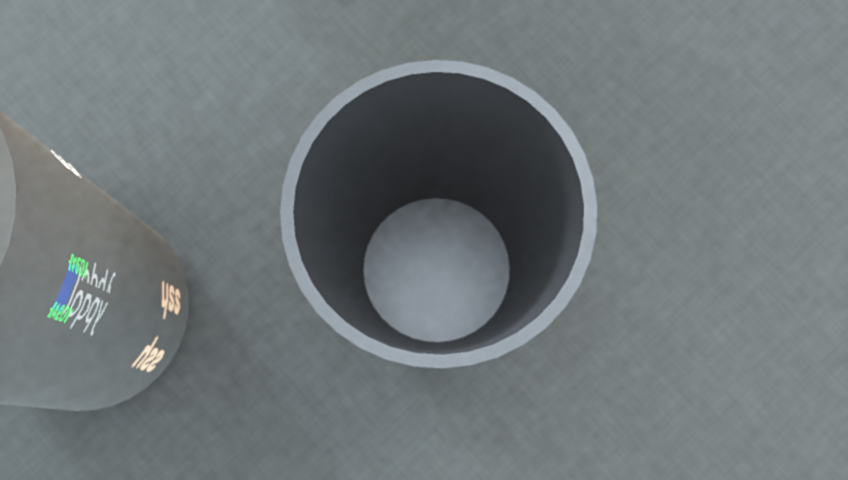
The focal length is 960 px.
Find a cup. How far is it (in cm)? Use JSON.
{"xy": [438, 214], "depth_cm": 30.2}
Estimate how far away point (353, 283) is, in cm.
27.8
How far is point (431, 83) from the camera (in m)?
0.234
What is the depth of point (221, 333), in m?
0.299
